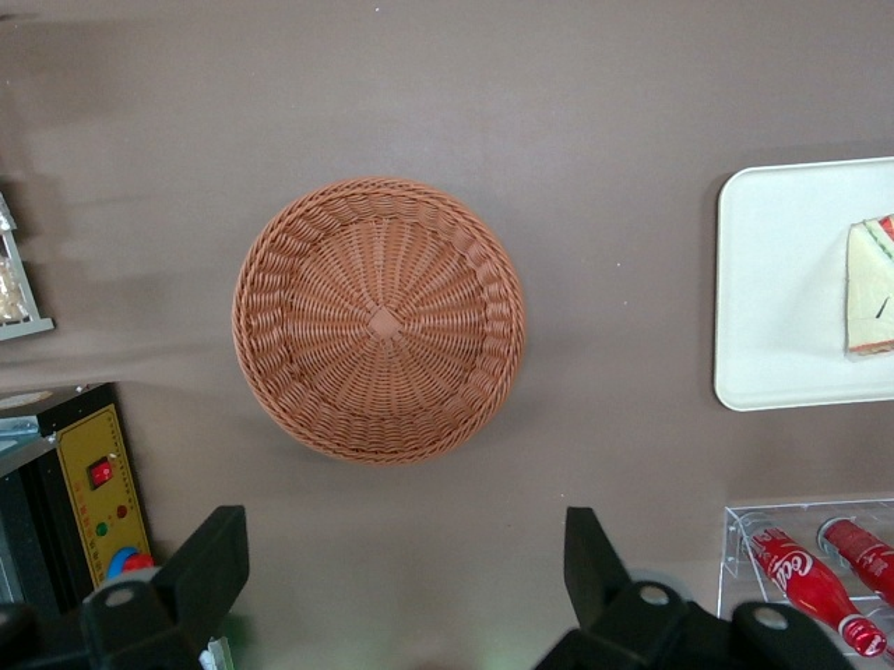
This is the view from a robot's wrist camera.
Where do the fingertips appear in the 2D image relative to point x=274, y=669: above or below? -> Above.
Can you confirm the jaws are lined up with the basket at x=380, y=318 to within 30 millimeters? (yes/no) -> No.
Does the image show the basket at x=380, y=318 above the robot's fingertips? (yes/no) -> Yes.
